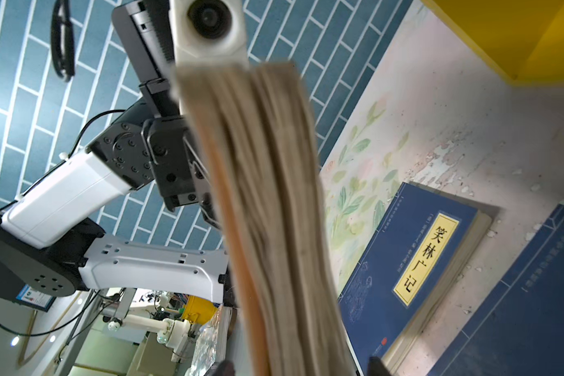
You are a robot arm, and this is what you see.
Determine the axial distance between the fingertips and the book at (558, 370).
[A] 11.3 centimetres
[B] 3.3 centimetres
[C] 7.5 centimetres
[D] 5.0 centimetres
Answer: [D] 5.0 centimetres
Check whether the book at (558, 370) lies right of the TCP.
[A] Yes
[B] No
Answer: [A] Yes
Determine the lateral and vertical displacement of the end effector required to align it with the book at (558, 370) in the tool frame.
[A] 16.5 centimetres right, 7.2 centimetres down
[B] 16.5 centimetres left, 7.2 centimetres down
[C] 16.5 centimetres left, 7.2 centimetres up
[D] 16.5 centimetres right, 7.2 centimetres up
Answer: [A] 16.5 centimetres right, 7.2 centimetres down
